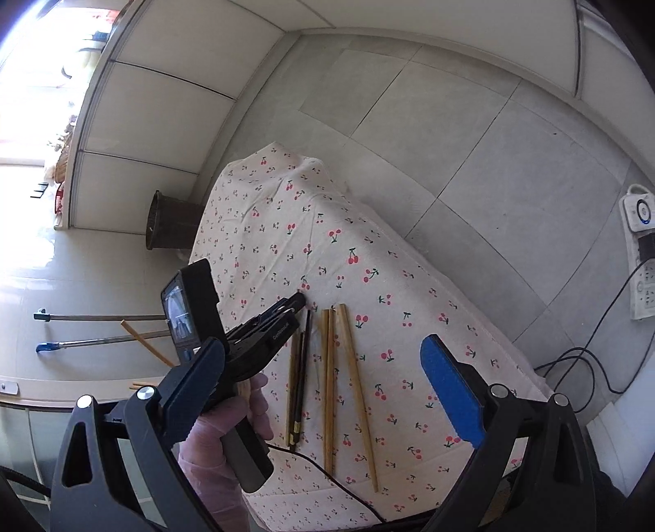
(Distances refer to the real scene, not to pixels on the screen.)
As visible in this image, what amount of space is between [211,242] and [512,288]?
0.581 metres

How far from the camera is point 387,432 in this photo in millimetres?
216

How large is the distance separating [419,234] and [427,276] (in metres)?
0.252

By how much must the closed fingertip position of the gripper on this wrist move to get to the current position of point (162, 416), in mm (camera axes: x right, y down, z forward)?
(-54, 12, -69)

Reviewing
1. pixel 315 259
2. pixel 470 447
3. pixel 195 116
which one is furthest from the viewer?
pixel 195 116

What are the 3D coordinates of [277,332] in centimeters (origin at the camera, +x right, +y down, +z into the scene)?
(-3.9, 5.2, 20.6)

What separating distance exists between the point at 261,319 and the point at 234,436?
138mm

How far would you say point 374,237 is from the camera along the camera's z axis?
27.7 centimetres

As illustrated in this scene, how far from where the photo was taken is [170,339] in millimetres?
793

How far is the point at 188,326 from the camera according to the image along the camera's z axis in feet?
0.577

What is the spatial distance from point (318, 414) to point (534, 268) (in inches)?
16.32

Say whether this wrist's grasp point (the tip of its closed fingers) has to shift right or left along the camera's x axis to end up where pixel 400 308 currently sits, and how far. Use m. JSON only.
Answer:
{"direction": "right", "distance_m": 0.070}

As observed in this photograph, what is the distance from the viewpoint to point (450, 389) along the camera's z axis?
0.263ft

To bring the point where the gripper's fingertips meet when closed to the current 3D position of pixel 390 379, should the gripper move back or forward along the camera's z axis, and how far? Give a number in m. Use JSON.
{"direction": "forward", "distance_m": 0.092}

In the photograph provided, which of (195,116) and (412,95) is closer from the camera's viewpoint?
(412,95)

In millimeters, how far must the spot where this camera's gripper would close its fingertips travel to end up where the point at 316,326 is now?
163

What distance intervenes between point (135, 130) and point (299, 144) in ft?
2.423

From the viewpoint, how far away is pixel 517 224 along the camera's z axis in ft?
1.126

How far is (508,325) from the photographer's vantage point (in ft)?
1.143

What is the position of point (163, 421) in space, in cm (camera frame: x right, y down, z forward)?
(-5.2, 5.0, 5.9)

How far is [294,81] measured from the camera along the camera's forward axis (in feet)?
2.574

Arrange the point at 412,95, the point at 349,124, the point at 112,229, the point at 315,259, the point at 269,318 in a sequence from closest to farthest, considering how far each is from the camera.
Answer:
the point at 269,318 → the point at 315,259 → the point at 412,95 → the point at 349,124 → the point at 112,229

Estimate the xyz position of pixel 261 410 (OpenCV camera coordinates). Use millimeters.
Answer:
(-58, 133, 207)

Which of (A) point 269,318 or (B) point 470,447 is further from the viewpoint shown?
(A) point 269,318

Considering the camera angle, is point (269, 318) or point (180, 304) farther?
point (269, 318)

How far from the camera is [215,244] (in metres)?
0.465

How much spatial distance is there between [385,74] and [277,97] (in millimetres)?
510
